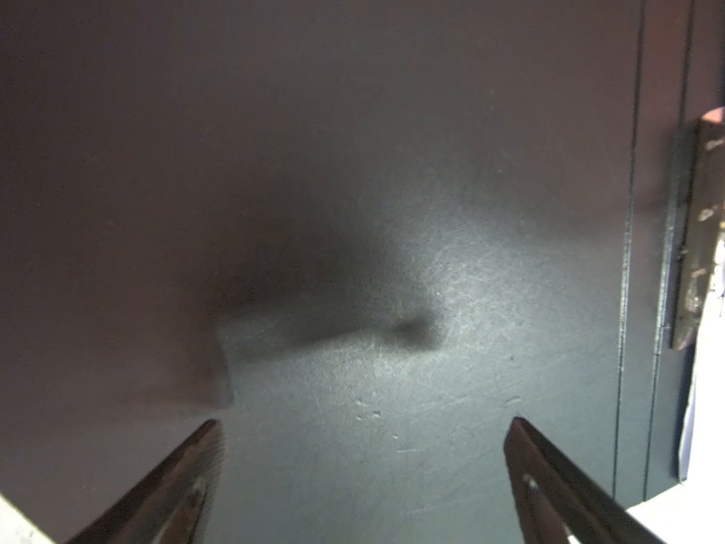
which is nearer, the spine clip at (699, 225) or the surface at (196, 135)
The surface at (196, 135)
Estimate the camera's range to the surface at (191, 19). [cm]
About 7.0 cm
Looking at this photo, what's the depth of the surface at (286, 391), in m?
About 0.108 m
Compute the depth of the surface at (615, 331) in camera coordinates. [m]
About 0.134 m
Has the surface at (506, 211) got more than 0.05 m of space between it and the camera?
Yes
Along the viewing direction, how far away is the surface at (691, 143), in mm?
About 112 mm
